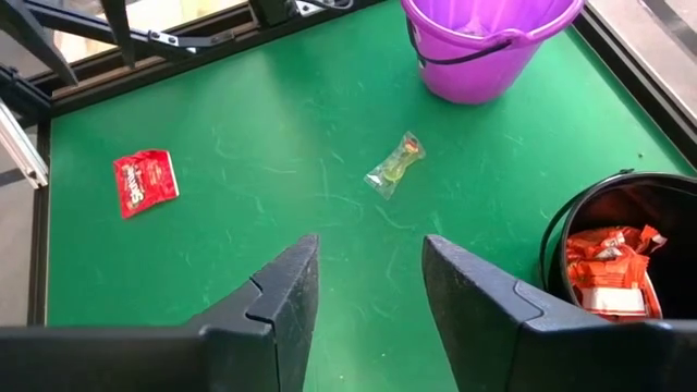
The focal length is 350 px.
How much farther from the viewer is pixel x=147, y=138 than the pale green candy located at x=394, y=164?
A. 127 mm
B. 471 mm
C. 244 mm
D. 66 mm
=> D
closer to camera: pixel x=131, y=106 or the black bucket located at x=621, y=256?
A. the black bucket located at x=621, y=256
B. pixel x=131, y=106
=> A
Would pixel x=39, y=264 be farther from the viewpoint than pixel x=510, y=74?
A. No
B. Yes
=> B
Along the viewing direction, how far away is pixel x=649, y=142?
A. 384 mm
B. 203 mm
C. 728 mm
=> A
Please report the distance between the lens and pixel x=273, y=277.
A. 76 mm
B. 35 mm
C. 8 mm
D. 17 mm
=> A
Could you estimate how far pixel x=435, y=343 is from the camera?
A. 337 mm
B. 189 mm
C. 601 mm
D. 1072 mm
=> A
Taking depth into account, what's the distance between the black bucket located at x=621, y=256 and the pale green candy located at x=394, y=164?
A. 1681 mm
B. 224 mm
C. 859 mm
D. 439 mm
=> B
